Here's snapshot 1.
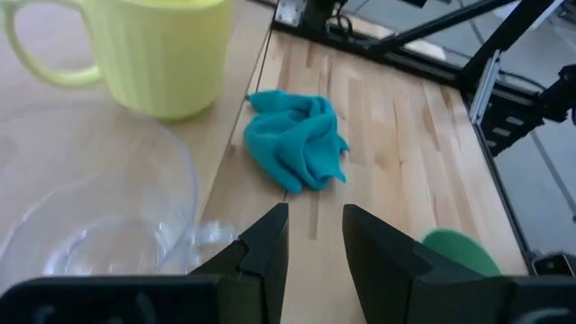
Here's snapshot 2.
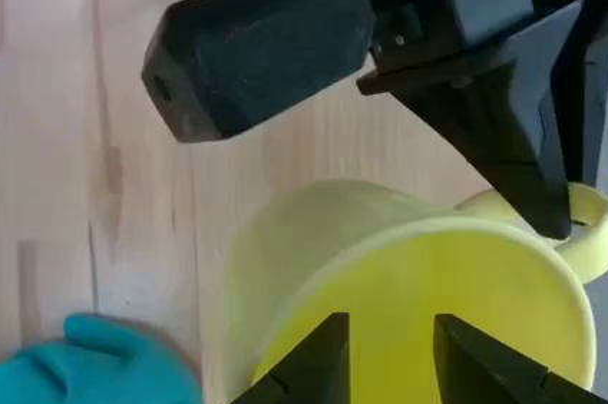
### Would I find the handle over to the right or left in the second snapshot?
right

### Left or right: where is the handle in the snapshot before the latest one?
left

